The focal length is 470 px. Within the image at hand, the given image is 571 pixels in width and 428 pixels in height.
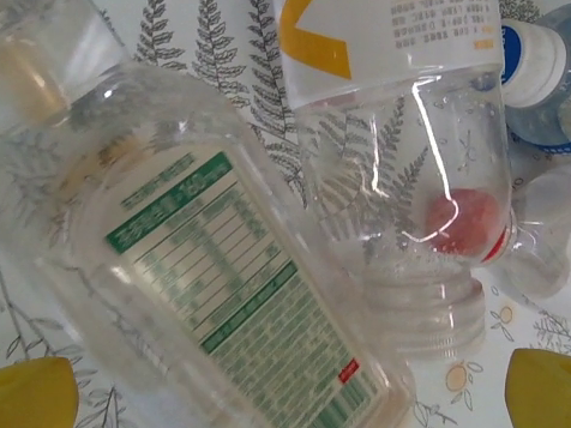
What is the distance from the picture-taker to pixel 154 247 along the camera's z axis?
88 mm

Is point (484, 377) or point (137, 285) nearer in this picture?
point (137, 285)

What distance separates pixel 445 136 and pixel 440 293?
0.048 meters

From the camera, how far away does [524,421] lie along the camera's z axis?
8.9cm

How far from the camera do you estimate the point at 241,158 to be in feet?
0.324

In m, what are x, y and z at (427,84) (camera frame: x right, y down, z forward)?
(0.037, -0.033, 0.120)

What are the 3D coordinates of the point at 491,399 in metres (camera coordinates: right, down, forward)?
(0.096, 0.087, 0.220)

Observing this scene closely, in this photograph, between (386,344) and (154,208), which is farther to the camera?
(386,344)

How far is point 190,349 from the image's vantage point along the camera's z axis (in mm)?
92

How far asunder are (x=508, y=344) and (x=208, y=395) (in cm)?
18.1

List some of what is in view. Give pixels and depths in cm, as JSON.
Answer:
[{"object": "green-labelled bottle", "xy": [216, 278], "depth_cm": 9.4}]

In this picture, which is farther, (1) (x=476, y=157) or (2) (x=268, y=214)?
(1) (x=476, y=157)

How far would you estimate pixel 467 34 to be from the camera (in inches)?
4.73

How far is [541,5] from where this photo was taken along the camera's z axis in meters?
0.245

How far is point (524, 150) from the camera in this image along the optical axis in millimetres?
221

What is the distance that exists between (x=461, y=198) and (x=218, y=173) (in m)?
0.078

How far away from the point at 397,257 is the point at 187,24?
3.97 inches

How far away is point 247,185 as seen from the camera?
0.322 ft
